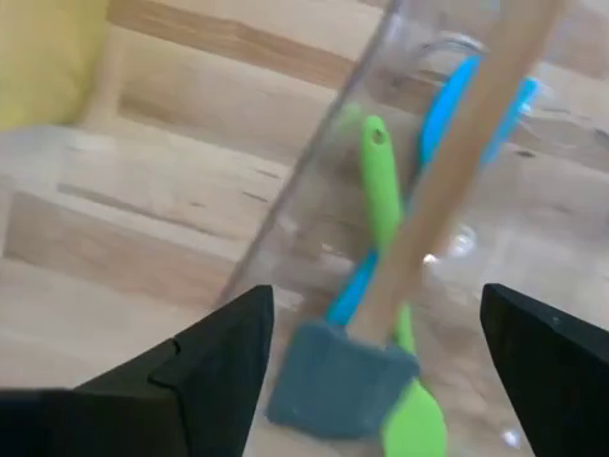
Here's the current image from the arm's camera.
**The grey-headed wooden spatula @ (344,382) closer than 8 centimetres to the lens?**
Nope.

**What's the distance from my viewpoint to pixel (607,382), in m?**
It's about 0.059 metres away.

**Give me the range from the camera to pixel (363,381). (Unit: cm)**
Roughly 18.9 centimetres.

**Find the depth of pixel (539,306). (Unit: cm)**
Estimated at 8.5 centimetres.

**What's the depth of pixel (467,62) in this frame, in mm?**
199 millimetres, roughly.

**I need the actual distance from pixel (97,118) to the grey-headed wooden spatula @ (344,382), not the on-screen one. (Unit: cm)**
18.3 centimetres or so.

